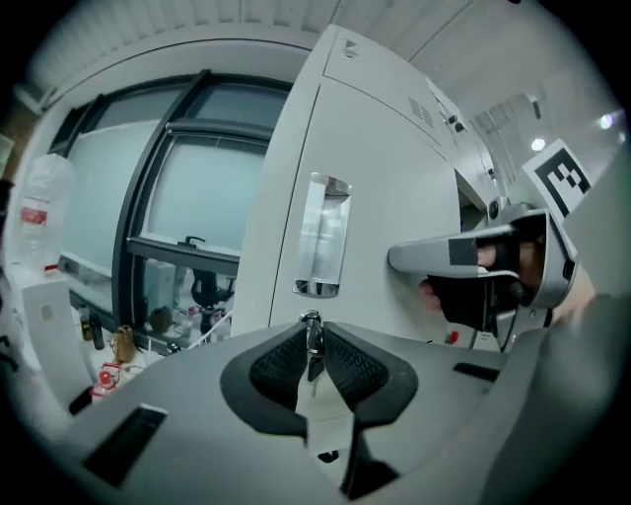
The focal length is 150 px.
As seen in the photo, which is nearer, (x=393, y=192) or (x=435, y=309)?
(x=435, y=309)

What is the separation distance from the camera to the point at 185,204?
0.723 metres

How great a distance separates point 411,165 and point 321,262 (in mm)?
186

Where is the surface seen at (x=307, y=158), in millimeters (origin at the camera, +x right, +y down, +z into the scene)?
(-7, -85, 126)

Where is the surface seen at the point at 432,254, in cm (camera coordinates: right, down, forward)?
(8.8, 0.3, 9.6)

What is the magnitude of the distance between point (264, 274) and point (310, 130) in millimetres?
145

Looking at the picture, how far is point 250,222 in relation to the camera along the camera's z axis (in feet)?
0.366

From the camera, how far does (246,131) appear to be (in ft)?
2.403

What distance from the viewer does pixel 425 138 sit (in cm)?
19.1

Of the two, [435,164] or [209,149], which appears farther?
[209,149]

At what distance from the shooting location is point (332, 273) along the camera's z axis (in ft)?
0.424

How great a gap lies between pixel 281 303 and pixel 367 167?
160mm

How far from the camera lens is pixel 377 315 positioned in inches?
5.63

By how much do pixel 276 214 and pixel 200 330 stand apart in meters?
1.155

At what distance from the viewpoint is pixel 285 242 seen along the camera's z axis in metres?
0.118

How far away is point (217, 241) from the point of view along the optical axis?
30.63 inches

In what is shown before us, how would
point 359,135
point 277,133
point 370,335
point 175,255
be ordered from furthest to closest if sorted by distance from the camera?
point 175,255 → point 359,135 → point 277,133 → point 370,335

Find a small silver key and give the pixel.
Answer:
[312,323]
